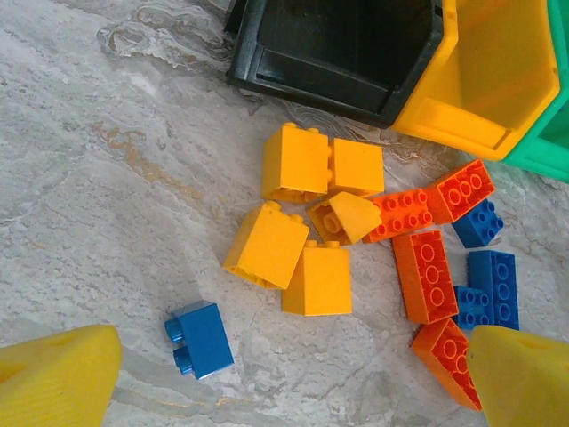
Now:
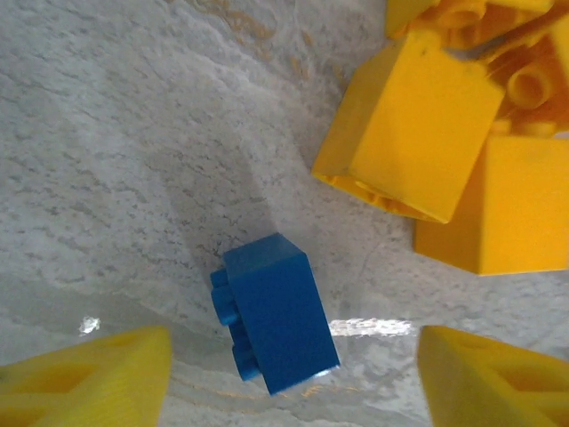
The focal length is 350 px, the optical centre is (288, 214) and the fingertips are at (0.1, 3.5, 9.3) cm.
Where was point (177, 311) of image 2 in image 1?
[141, 347]
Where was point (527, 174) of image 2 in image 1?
[325, 265]
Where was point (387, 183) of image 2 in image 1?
[256, 270]
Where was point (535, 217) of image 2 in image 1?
[331, 286]
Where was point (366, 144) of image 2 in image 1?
[246, 252]
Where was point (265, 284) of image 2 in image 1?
[196, 319]
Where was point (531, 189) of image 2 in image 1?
[327, 272]
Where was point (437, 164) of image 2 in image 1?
[279, 261]
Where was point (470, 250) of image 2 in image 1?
[302, 303]
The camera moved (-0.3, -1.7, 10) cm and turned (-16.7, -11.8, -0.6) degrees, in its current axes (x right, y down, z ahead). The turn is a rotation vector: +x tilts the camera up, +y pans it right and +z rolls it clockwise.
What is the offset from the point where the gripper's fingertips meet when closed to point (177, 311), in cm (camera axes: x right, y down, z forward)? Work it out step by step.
Match in image 1: (141, 347)
Lens distortion: small
Without the rotation = (141, 347) rotated by (16.7, 11.8, 0.6) degrees = (226, 234)
Disparity in y = 234 - 311 = -77 px
Pixels from centre = 234 - 214 = 20 px
Depth = (focal length · move down - pixels from centre · move ahead) / disparity = (350 · (-1.7) - 20 · 10) / (-77) = (-595 - 200) / (-77) = -795 / (-77) = 10.3 cm
Right of the camera = (x - centre x) · depth / focal length = (177 - 288) · 10.3 / 350 = -3.3 cm
Down from the camera = (y - centre y) · depth / focal length = (311 - 214) · 10.3 / 350 = 2.9 cm
From the fingertips = (right, down, depth) - fingertips = (-3.3, 2.9, 10.3) - (0.1, 3.5, 9.3) = (-3.4, -0.6, 1.0) cm
Between the fingers? maybe
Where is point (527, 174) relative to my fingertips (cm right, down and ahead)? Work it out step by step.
Match in image 1: (325, 265)
Lens distortion: small
Without the rotation = (325, 265) rotated by (16.7, 11.8, 0.6) degrees = (401, 163)
Disparity in x = 401 - 527 = -126 px
Pixels from centre = 401 - 288 = 113 px
Depth = (focal length · move right - pixels from centre · move ahead) / disparity = (350 · (-0.3) - 113 · 10) / (-126) = (-105 - 1130) / (-126) = -1235 / (-126) = 9.8 cm
Right of the camera = (x - centre x) · depth / focal length = (527 - 288) · 9.8 / 350 = 6.7 cm
Down from the camera = (y - centre y) · depth / focal length = (174 - 214) · 9.8 / 350 = -1.1 cm
From the fingertips = (right, down, depth) - fingertips = (6.7, -1.1, 9.8) - (0.1, 3.5, 9.3) = (6.6, -4.6, 0.5) cm
Between the fingers? no
